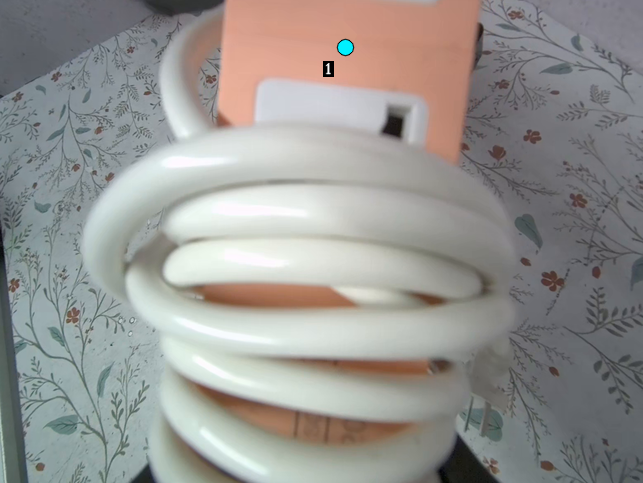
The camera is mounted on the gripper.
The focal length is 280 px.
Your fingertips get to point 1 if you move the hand 1 cm to the right, 10 cm up and 1 cm forward.
